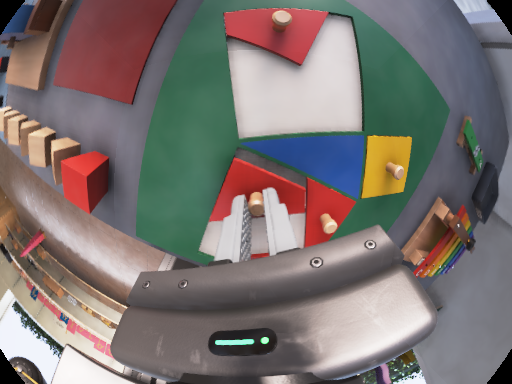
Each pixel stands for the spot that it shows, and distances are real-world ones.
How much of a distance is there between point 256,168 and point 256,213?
0.037m

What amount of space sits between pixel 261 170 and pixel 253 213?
36 millimetres

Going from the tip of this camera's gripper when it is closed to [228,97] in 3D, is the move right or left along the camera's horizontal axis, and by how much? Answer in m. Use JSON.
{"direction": "left", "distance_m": 0.023}

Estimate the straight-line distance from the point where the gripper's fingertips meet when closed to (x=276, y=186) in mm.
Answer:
22

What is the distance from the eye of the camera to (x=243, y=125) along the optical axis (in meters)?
0.150

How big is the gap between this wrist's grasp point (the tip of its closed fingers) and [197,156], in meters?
0.067

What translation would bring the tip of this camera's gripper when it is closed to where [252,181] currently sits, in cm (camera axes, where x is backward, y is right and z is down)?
(-0.1, -0.3, -1.7)

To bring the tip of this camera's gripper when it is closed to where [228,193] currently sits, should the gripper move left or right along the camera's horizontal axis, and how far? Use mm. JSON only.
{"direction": "left", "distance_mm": 25}

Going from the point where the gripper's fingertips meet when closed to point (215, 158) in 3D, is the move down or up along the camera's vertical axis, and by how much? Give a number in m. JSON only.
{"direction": "up", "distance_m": 0.039}

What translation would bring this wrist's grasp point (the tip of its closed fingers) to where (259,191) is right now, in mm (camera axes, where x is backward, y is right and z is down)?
(-6, 3, -9)

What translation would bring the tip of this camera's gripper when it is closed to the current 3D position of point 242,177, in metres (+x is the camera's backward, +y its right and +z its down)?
(0.000, -0.012, -0.021)

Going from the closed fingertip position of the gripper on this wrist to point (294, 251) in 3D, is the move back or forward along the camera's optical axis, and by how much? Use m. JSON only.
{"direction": "back", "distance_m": 0.090}

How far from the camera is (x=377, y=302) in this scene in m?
0.034

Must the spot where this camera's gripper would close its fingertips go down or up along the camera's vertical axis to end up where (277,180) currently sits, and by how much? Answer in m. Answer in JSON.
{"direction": "up", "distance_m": 0.018}

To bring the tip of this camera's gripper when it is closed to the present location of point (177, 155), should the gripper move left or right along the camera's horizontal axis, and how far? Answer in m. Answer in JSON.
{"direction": "left", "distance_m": 0.074}

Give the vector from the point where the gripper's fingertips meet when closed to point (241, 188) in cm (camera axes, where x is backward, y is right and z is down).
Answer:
(-0.4, -1.3, -1.2)

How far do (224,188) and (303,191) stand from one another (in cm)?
7.0

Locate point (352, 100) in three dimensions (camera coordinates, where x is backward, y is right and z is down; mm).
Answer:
(-139, 91, -86)

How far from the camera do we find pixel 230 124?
0.476 feet

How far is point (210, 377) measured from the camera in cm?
2.5
